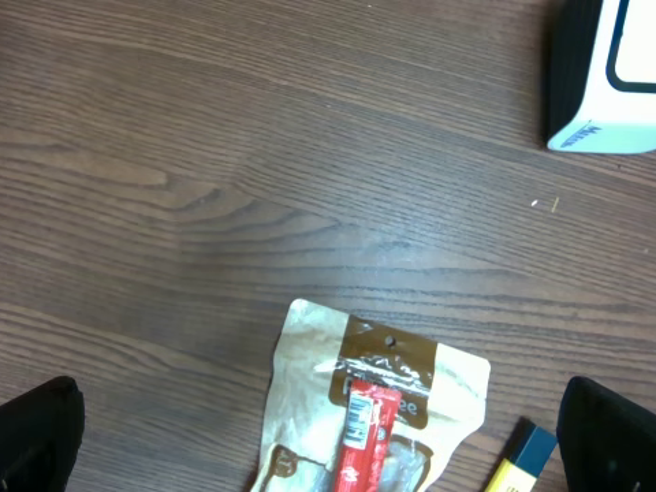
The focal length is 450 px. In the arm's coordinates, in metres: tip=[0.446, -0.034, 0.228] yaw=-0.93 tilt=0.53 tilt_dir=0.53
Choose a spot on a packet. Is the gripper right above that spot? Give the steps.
Packet: at (338, 349)
Going straight down, the gripper lands at: (291, 315)
Gap right in the image ≈ 0.034 m
Gap up in the image ≈ -0.024 m
Image right, in the arm's axes = (cos(yaw), sin(yaw)) = (cos(-0.93), sin(-0.93)) = (0.598, -0.802)
Image up, in the arm's axes = (-sin(yaw), cos(yaw)) = (0.802, 0.598)
Move = gap right * image right + gap up * image up = 0.034 * (0.598, -0.802) + (-0.024) * (0.802, 0.598) = (0.001, -0.042) m
Goal = tip + move = (0.446, -0.034) + (0.001, -0.042) = (0.447, -0.076) m
Distance to move = sqrt(0.001^2 + (-0.042)^2) = 0.042 m
Lined up (within 0.02 m)? 0.042 >= 0.02, so no
